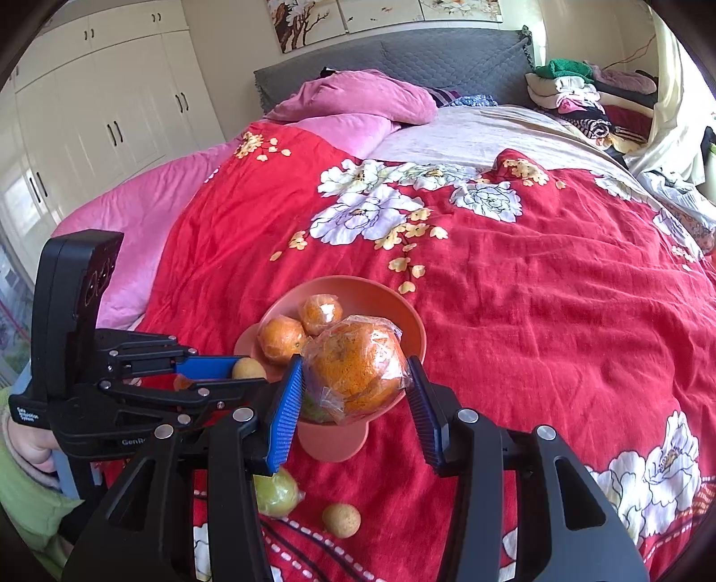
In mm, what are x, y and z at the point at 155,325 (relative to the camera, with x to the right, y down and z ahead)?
(-285, 44, 319)

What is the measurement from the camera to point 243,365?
0.577ft

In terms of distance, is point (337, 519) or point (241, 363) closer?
point (337, 519)

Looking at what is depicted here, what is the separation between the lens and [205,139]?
2.151 metres

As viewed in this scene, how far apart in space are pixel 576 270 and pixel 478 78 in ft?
6.098

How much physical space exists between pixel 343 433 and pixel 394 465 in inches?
1.50

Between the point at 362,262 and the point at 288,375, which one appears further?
the point at 362,262

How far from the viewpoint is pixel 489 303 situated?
213mm

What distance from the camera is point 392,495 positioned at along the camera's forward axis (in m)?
0.132

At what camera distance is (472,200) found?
327mm

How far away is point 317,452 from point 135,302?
1.298 feet

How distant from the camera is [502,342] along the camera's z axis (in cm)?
18.5

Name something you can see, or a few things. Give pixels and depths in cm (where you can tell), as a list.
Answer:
- grey quilted headboard (448,56)
- wrapped orange (358,365): 9.8 cm

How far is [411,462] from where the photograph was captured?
14.2cm

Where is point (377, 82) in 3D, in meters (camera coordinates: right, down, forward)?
(0.080, -0.740, 0.745)

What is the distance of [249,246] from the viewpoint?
1.307 feet

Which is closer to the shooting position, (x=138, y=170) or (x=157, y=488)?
(x=157, y=488)

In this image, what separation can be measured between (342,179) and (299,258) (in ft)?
0.823
